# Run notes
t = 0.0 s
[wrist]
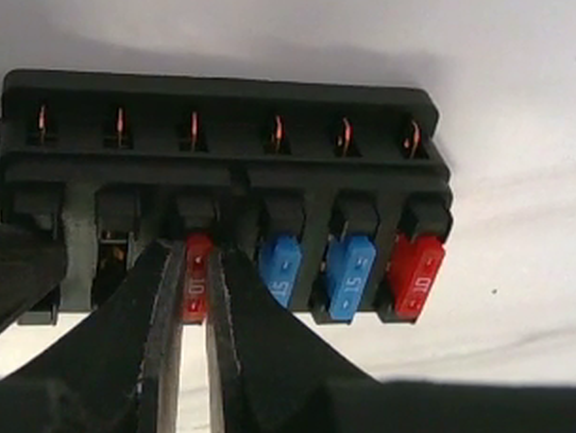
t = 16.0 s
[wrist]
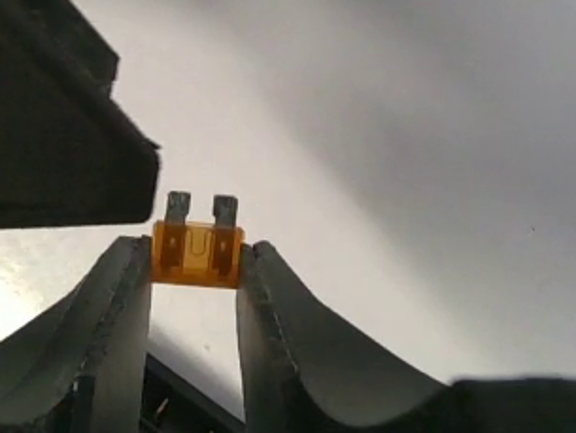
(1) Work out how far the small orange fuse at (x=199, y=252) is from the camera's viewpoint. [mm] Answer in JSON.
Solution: {"estimate_mm": 148}
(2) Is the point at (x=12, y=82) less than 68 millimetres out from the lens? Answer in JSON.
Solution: {"estimate": false}
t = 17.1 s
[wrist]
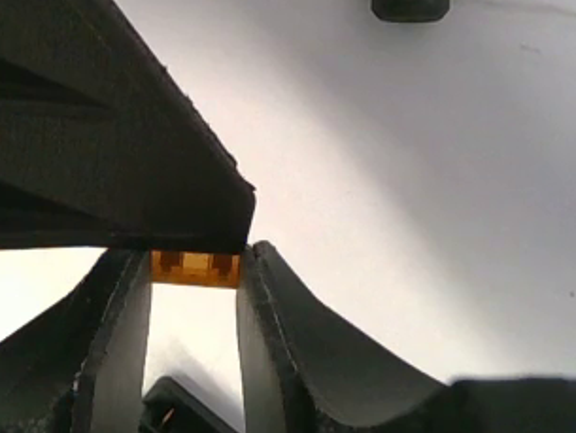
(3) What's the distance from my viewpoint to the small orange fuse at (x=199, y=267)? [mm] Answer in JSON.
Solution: {"estimate_mm": 148}
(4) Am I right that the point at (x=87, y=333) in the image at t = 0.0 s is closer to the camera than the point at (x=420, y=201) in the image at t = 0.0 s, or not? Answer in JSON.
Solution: {"estimate": true}
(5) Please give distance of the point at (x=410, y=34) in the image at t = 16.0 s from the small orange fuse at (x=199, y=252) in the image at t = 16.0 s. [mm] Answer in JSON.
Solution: {"estimate_mm": 87}
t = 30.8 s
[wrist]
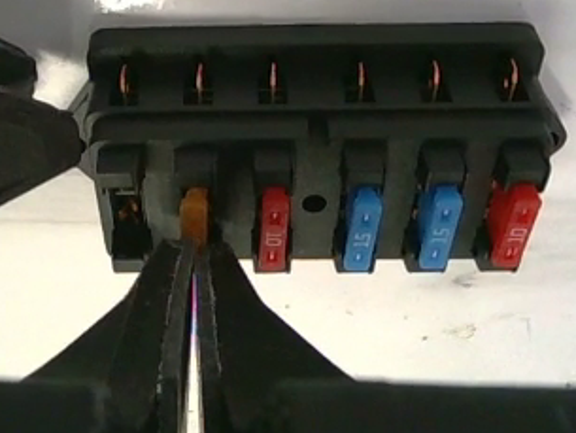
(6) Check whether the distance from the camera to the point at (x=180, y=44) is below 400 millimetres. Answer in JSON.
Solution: {"estimate": true}
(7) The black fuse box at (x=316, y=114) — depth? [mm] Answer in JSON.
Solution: {"estimate_mm": 145}
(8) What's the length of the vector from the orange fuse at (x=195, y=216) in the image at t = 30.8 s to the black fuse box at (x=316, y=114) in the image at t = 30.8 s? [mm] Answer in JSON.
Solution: {"estimate_mm": 31}
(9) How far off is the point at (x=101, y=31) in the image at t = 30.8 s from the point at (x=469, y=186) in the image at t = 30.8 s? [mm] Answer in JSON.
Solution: {"estimate_mm": 82}
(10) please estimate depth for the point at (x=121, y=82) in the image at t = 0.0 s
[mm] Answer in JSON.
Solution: {"estimate_mm": 150}
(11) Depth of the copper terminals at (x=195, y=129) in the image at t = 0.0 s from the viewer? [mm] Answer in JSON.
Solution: {"estimate_mm": 151}
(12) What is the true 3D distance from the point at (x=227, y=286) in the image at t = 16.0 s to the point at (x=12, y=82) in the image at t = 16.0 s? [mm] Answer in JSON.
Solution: {"estimate_mm": 69}
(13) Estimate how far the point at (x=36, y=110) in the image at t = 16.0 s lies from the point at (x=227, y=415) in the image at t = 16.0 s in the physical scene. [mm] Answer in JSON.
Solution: {"estimate_mm": 135}
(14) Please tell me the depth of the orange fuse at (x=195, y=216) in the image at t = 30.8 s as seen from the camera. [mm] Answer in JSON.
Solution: {"estimate_mm": 143}
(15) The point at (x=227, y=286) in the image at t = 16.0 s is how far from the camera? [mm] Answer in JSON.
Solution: {"estimate_mm": 151}
